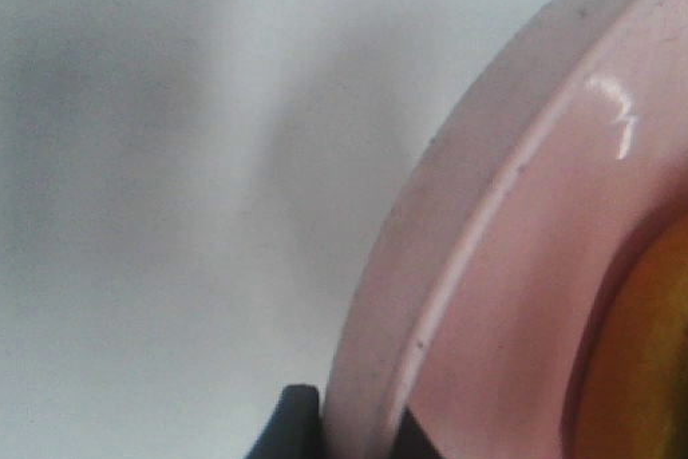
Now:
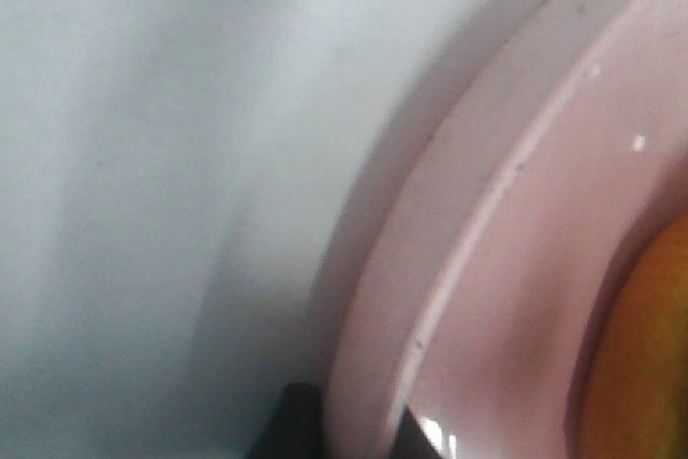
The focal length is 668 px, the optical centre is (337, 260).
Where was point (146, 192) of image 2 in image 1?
[69, 118]
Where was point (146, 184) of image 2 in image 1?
[69, 113]
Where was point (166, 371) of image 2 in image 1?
[86, 231]
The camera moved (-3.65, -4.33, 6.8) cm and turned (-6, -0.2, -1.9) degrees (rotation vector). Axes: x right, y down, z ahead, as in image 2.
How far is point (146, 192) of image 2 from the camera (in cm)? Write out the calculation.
Same point in image 1: (69, 118)
Lens distortion: small
Without the rotation = (69, 118) rotated by (6, 0.2, 1.9) degrees = (70, 34)
Shift in y = 34 - 192 = -158 px
Pixels from centre = 34 - 260 = -226 px
Depth = (focal length * move down - pixels from centre * move ahead) / shift = (668 * (-4.33) - (-226) * 6.8) / (-158) = (-2892.44 - (-1536.8)) / (-158) = -1355.64 / (-158) = 8.6 cm
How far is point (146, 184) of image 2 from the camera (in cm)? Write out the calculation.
Same point in image 1: (69, 113)
Lens distortion: small
Without the rotation = (69, 113) rotated by (6, 0.2, 1.9) degrees = (70, 29)
Shift in y = 29 - 184 = -155 px
Pixels from centre = 29 - 260 = -231 px
Depth = (focal length * move down - pixels from centre * move ahead) / shift = (668 * (-4.33) - (-231) * 6.8) / (-155) = (-2892.44 - (-1570.8)) / (-155) = -1321.64 / (-155) = 8.5 cm
